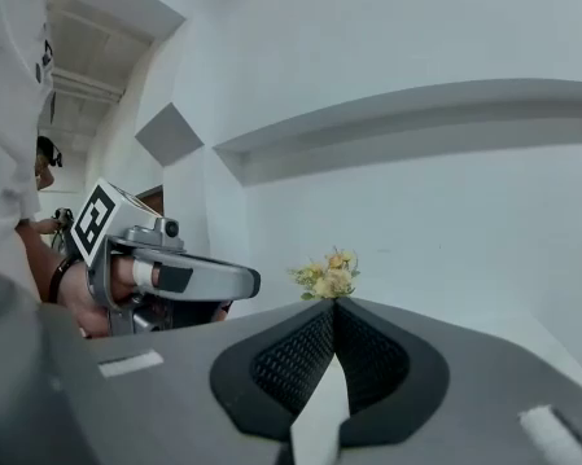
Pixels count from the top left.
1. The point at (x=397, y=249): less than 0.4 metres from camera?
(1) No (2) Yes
1
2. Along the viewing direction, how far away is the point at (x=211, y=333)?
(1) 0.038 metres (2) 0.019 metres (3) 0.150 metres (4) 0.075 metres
4
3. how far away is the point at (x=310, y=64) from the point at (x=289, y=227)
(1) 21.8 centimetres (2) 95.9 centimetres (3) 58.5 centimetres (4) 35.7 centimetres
3
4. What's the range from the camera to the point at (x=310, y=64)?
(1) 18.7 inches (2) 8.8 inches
1
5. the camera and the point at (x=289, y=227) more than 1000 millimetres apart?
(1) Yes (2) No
2
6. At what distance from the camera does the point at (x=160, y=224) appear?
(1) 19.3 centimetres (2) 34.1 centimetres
1
